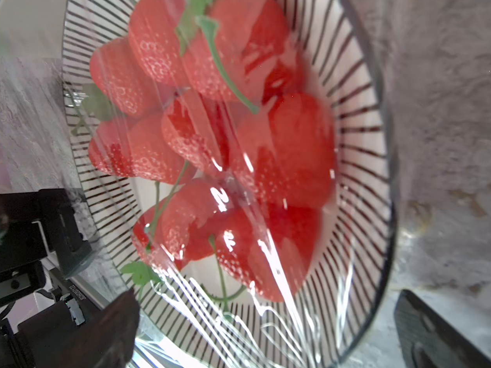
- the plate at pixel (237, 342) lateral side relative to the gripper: Left
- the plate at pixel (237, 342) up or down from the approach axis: Down
